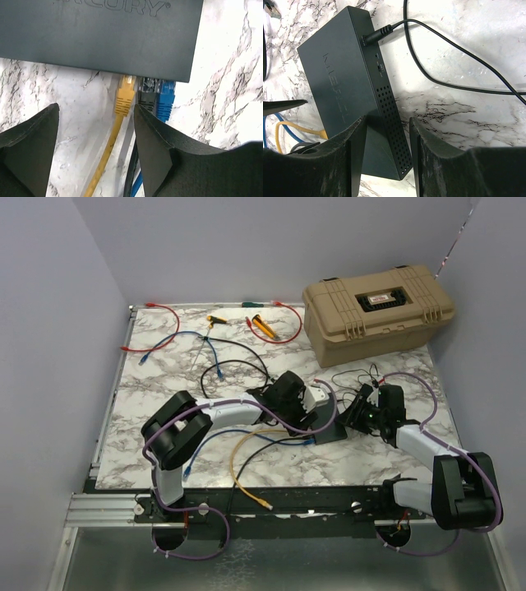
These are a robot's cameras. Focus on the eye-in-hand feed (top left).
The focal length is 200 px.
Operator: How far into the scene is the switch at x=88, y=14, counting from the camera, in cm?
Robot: approx. 14.0 cm
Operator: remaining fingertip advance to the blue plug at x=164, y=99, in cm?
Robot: approx. 1.3 cm
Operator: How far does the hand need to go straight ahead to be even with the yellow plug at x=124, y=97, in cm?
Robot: approx. 1.3 cm
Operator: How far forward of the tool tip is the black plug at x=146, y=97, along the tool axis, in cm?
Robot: approx. 1.4 cm
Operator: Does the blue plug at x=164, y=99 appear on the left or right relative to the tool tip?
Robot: right
